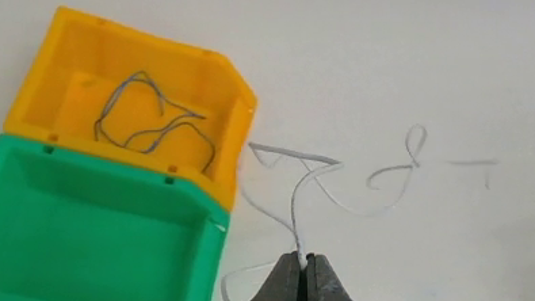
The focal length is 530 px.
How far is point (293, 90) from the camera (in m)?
0.557
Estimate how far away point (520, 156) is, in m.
0.620
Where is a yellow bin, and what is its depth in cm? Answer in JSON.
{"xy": [114, 92], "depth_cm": 48.7}
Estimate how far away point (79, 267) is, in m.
0.435
